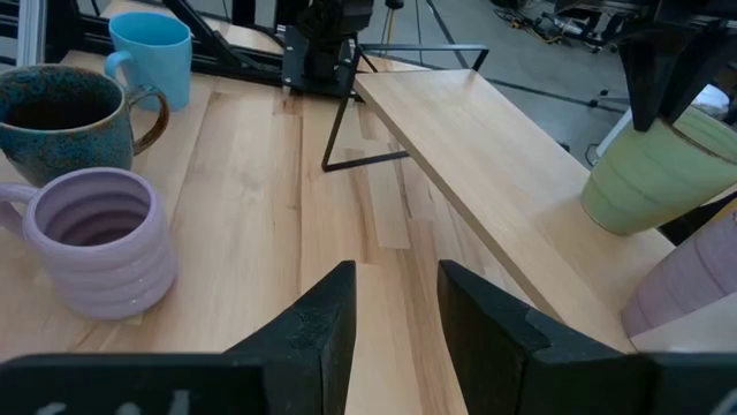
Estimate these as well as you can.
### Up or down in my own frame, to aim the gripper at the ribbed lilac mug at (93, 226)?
down

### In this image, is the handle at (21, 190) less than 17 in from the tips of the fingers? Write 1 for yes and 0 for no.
1

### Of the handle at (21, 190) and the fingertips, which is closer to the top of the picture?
the handle at (21, 190)

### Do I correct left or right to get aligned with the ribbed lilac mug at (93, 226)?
left

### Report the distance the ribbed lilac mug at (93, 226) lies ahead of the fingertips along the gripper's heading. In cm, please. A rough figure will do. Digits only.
19

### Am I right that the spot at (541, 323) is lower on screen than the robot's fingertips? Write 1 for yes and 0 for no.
1

